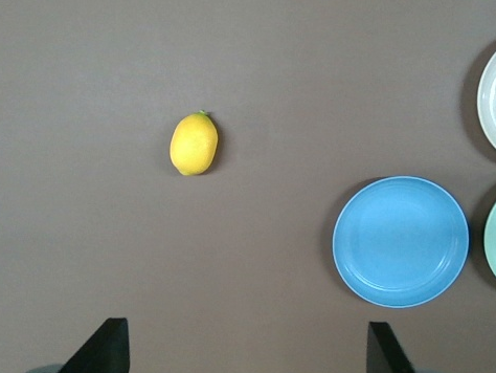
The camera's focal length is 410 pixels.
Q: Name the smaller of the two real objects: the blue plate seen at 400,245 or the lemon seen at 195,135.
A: The lemon.
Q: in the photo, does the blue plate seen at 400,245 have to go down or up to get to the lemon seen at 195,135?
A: Up.
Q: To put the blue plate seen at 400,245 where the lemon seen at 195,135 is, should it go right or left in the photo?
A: Left.
